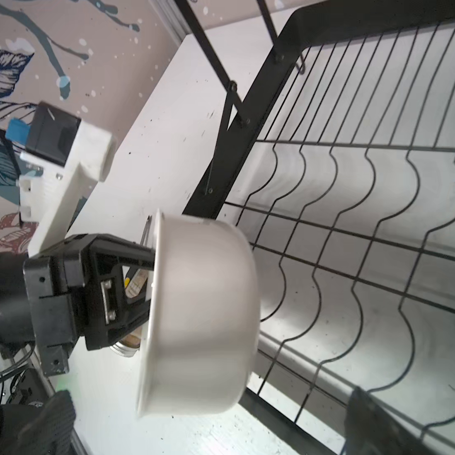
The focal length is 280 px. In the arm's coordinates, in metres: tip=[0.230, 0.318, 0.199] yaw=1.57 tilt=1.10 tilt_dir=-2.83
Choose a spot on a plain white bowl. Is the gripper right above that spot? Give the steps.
Plain white bowl: at (201, 337)
Spot straight below the gripper: (321, 415)
Gap right in the picture ≈ -0.009 m
Gap up in the picture ≈ 0.025 m
Picture right, in the arm's axes = (cos(yaw), sin(yaw)) = (cos(1.57), sin(1.57)) = (0.001, 1.000)
Picture up, in the arm's axes = (-sin(yaw), cos(yaw)) = (-1.000, 0.001)
Move = gap right · picture right + gap up · picture up = -0.009 · (0.001, 1.000) + 0.025 · (-1.000, 0.001) = (-0.025, -0.009) m
Goal = tip + move = (0.230, 0.318) + (-0.025, -0.009) = (0.205, 0.309) m
Distance to move = √((-0.025)² + (-0.009)²) = 0.027 m
Lined up (within 0.02 m)? 0.027 ≥ 0.02, so no
